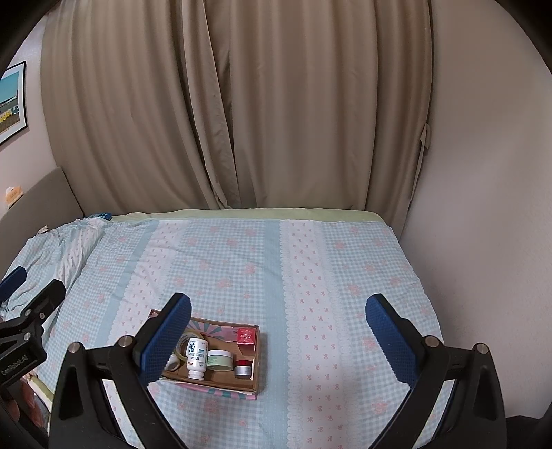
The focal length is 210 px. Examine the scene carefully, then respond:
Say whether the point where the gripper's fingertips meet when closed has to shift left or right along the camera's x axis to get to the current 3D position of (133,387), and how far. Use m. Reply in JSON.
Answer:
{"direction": "left", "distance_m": 0.047}

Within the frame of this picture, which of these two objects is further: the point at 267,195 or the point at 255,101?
the point at 267,195

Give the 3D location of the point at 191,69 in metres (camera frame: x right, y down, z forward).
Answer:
(-0.328, -0.641, 0.579)

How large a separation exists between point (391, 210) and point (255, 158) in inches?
29.59

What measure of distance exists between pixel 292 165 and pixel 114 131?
0.932m

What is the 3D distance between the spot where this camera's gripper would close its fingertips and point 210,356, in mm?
444

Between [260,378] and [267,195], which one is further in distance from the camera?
[267,195]

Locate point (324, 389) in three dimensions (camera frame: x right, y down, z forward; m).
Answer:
(0.122, 0.389, 0.429)

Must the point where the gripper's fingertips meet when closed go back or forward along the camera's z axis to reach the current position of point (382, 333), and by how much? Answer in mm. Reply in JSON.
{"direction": "back", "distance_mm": 42}

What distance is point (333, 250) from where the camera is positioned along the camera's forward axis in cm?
79.2

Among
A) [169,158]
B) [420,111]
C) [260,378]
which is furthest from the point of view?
[169,158]

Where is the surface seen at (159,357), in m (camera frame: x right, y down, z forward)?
(-0.049, 0.051, 0.068)

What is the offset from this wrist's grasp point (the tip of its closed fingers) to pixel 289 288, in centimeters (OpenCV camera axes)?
(3.9, 13.4, 54.6)

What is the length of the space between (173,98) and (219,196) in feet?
1.745

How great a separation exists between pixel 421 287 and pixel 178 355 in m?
0.831

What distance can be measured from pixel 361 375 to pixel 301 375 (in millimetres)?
163

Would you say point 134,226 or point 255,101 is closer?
point 255,101

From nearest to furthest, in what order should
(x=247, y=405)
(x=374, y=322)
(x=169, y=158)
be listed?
(x=374, y=322)
(x=247, y=405)
(x=169, y=158)

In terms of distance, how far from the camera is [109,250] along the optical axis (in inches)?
31.15

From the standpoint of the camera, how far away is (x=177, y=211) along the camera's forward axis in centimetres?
101.5

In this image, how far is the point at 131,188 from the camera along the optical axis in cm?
96.1

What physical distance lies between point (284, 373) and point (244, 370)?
11.0 centimetres

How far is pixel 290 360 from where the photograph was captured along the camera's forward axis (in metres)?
0.500

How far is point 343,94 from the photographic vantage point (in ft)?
2.204

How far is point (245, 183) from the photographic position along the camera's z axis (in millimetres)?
1034

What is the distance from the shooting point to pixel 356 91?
2.166ft

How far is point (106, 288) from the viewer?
636mm
